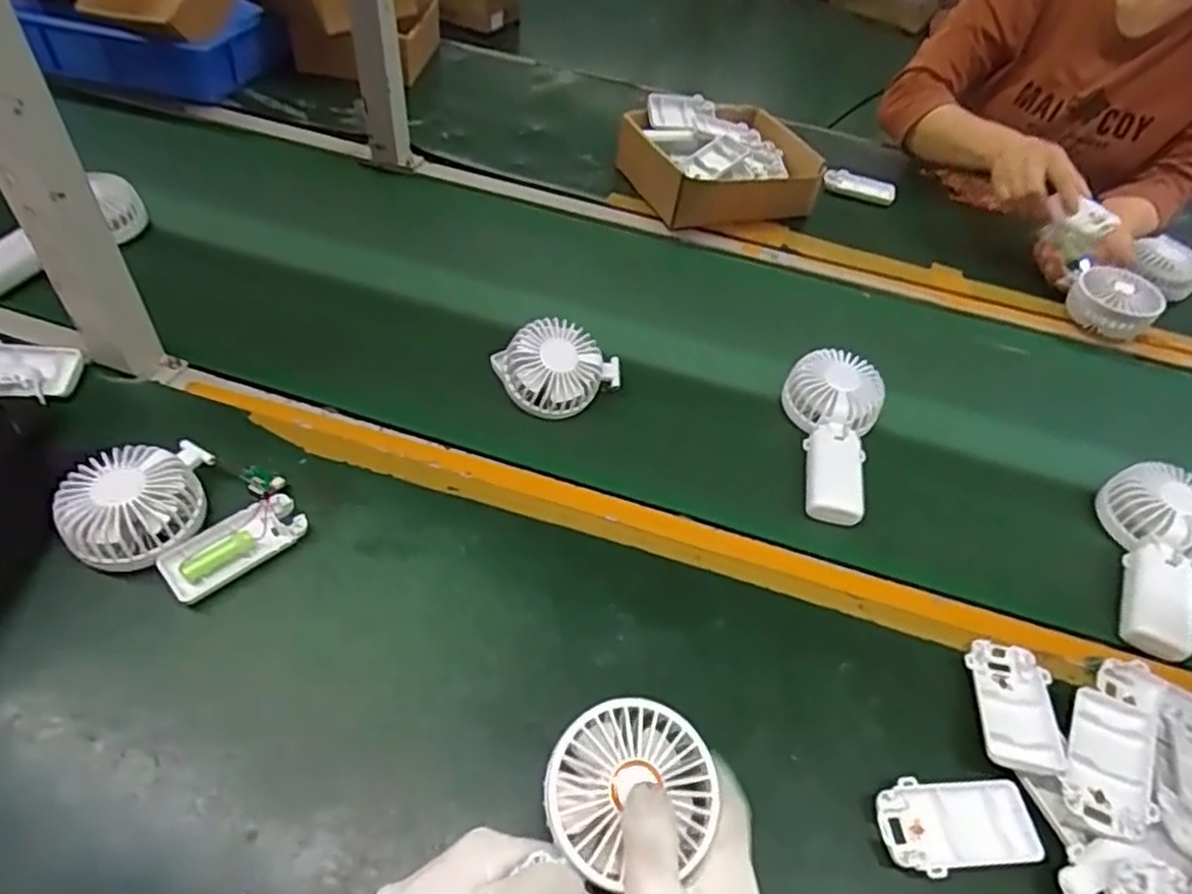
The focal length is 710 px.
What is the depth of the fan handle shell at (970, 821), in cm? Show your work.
Edge pixels: (880, 835), (1027, 810)
Real size ≈ 9.2 cm
Size in pixels = √((1027 - 880)² + (835 - 810)²) = 149 px
Distance = focal length · real size / size in pixels = 710 · 9.2 / 149 = 43.8 cm
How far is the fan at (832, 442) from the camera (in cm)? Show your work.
Edge pixels: (841, 349), (811, 518)
Real size ≈ 15.4 cm
Size in pixels = √((841 - 811)² + (518 - 349)²) = 172 px
Distance = focal length · real size / size in pixels = 710 · 15.4 / 172 = 63.6 cm
